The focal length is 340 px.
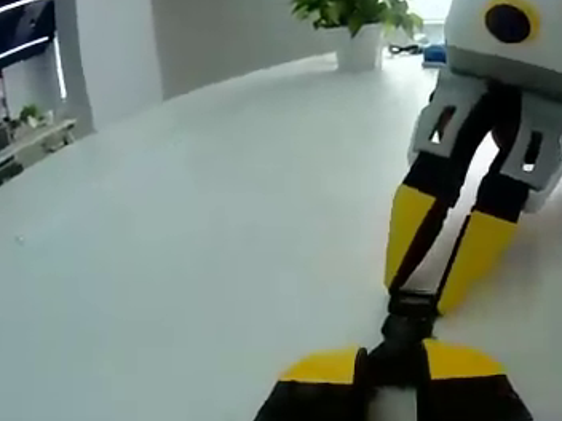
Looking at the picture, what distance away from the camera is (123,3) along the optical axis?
241.9 cm

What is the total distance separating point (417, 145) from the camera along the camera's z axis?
6.58 inches

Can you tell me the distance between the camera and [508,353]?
0.356 feet

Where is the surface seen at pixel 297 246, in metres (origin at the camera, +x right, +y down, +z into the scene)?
(0.010, 0.022, 0.214)

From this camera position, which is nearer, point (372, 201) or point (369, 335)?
point (369, 335)

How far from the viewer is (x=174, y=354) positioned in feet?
0.512

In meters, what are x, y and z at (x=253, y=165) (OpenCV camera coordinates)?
(-0.030, -0.046, 0.352)

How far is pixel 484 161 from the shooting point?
0.254 meters

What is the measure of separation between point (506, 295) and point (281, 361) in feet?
0.366

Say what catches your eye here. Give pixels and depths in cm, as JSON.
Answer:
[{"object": "black buckle", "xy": [407, 319], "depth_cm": 13.4}, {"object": "white worktop", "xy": [144, 267], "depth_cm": 23.0}]

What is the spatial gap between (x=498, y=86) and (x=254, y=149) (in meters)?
0.287

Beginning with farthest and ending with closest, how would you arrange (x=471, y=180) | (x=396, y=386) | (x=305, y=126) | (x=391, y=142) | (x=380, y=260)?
(x=305, y=126)
(x=391, y=142)
(x=471, y=180)
(x=380, y=260)
(x=396, y=386)

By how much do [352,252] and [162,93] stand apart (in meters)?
3.398

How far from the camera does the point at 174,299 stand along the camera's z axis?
0.636ft

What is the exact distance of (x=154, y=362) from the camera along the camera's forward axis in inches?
6.05

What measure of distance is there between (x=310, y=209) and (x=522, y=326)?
165mm

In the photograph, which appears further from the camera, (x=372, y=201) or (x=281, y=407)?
(x=372, y=201)

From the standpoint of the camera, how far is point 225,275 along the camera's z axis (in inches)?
8.04
